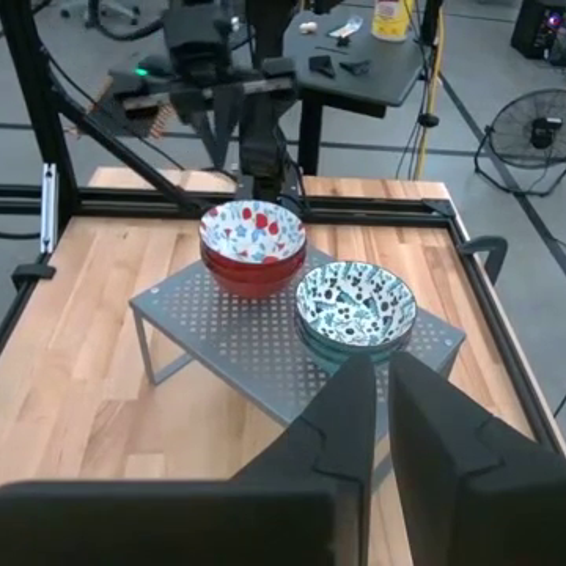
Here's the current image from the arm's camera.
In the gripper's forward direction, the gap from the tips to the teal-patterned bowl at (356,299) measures 37.1cm.
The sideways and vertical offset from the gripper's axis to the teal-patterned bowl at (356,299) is 0.9cm right and 13.4cm down.
